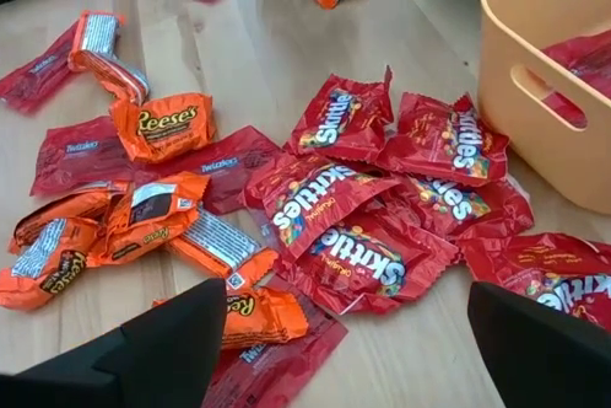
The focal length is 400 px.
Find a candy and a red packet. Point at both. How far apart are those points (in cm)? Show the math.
Candy: pixel (339, 130), depth ≈ 25.4 cm
Red packet: pixel (564, 270), depth ≈ 19.5 cm
Gap across the image ≈ 13.5 cm
Depth gap = 25.4 − 19.5 = 5.9 cm
Distance = √(gap across the image² + depth gap²) = √(13.5² + 5.9²) = 14.7 cm
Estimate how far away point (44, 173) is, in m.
0.289
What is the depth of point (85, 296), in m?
0.242
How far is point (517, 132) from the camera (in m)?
0.224
